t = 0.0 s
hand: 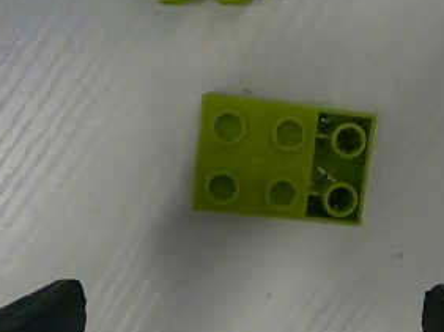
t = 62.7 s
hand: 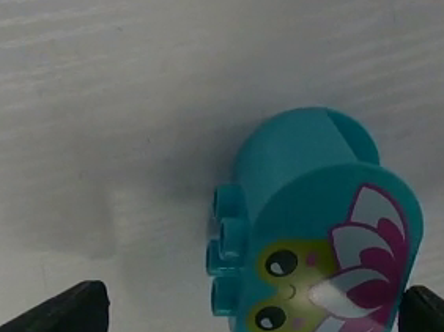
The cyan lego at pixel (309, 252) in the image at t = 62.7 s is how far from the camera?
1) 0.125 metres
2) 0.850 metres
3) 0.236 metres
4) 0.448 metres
1) 0.125 metres
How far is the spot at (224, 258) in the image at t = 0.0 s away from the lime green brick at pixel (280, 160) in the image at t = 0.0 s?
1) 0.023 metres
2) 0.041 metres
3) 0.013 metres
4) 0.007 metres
2) 0.041 metres
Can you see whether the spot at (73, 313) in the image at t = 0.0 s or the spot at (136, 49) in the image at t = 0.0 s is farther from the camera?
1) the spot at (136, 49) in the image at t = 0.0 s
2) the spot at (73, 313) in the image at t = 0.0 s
1) the spot at (136, 49) in the image at t = 0.0 s
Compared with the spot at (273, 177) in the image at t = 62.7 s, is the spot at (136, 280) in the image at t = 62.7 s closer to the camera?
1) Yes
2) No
2) No
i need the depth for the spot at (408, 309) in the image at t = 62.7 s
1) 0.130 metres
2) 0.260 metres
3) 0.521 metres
1) 0.130 metres
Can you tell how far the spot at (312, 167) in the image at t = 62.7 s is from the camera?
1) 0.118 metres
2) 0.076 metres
1) 0.118 metres
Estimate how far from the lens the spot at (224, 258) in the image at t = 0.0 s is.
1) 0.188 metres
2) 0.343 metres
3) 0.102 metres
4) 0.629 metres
1) 0.188 metres
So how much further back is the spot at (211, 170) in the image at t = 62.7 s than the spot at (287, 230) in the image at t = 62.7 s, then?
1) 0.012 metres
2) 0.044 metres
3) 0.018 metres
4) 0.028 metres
4) 0.028 metres
